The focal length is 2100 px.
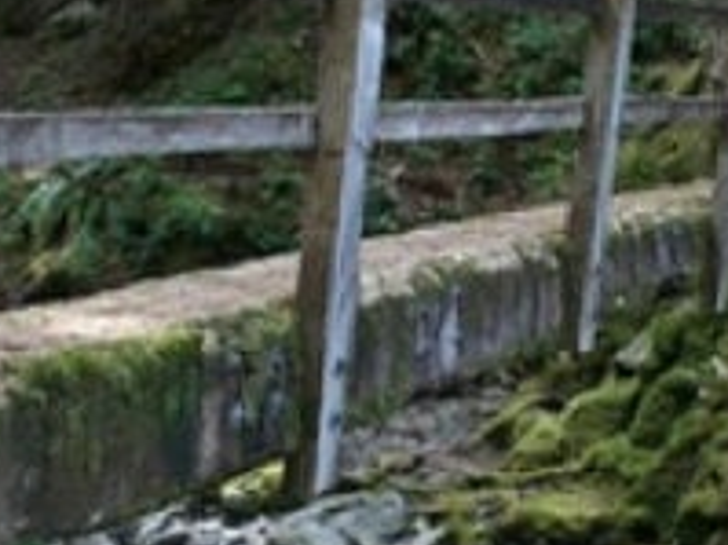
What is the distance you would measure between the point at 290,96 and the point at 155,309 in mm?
9012

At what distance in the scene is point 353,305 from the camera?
5594 mm

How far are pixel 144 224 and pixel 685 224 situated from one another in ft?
15.2

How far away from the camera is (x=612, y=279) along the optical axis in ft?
27.3

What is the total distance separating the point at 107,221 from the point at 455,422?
9.06 ft

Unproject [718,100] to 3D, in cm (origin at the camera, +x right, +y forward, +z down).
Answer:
(160, 942, -77)

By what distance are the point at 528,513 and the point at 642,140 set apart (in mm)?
2720

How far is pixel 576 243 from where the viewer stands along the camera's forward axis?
7.68 metres

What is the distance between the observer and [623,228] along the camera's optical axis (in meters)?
8.53

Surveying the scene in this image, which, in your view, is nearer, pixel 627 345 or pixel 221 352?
pixel 221 352

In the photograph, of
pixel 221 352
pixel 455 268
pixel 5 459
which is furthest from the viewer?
pixel 455 268

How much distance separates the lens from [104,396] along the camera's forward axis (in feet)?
15.0

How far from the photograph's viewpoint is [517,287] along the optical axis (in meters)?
7.17

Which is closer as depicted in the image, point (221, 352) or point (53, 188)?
point (221, 352)

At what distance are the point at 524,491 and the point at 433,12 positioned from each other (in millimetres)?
4922

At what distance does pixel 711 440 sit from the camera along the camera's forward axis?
10.4 metres

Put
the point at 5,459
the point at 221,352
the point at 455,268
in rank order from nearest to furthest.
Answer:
the point at 5,459, the point at 221,352, the point at 455,268

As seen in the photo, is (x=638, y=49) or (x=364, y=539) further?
(x=638, y=49)

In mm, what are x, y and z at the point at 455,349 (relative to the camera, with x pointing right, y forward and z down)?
(288, 6608, 242)

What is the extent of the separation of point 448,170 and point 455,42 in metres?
1.24

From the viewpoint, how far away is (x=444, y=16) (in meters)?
14.6

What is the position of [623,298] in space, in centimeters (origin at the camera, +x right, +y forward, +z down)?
(109, 879, 11)

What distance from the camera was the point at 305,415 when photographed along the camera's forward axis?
5407 millimetres
